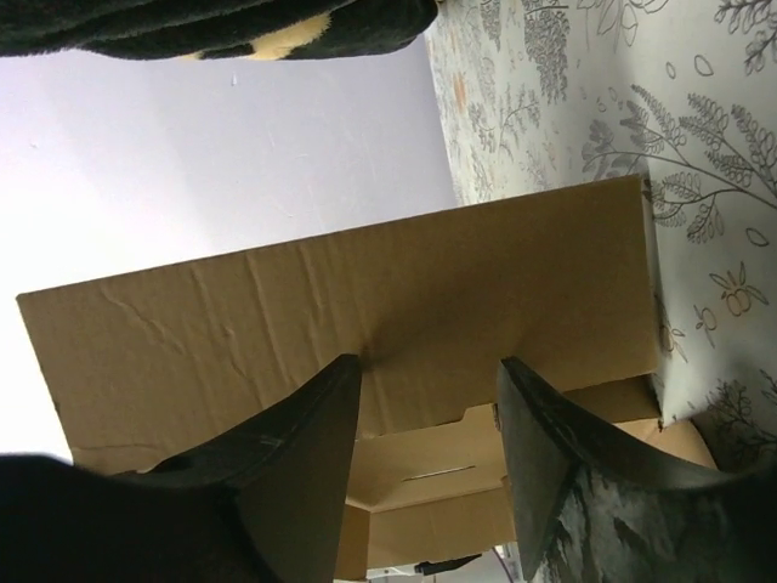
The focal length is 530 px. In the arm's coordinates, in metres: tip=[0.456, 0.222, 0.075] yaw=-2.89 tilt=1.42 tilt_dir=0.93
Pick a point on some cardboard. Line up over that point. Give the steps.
Cardboard: pixel (177, 345)
Going straight down, the gripper lands at: (428, 362)
Offset right in the picture ≈ -0.019 m
Offset up in the picture ≈ 0.004 m
Picture right, in the arm's axes = (cos(yaw), sin(yaw)) = (cos(-2.89), sin(-2.89)) = (-0.969, -0.249)
Picture up, in the arm's axes = (-sin(yaw), cos(yaw)) = (0.249, -0.969)
Move = offset right × picture right + offset up × picture up = -0.019 × (-0.969, -0.249) + 0.004 × (0.249, -0.969) = (0.019, 0.001) m
Goal = tip + move = (0.456, 0.222) + (0.019, 0.001) = (0.475, 0.223) m
Distance to move = √(0.019² + 0.001²) = 0.019 m
Lined up to begin with (within 0.02 m)? 0.019 < 0.02, so yes
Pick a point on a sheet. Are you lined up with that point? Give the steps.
Sheet: pixel (764, 100)
Going straight down, the gripper lands at: (428, 362)
Offset right in the picture ≈ -0.038 m (measured in the arm's xy plane; from this camera angle, the point appears right of the landing spot)
Offset up in the picture ≈ 0.058 m
Picture right, in the arm's axes = (cos(yaw), sin(yaw)) = (cos(-2.89), sin(-2.89)) = (-0.969, -0.249)
Picture up, in the arm's axes = (-sin(yaw), cos(yaw)) = (0.249, -0.969)
Move = offset right × picture right + offset up × picture up = -0.038 × (-0.969, -0.249) + 0.058 × (0.249, -0.969) = (0.051, -0.047) m
Goal = tip + move = (0.456, 0.222) + (0.051, -0.047) = (0.507, 0.175) m
Distance to move = √(0.051² + (-0.047)²) = 0.069 m
Lined up (within 0.02 m)? 0.069 ≥ 0.02, so no
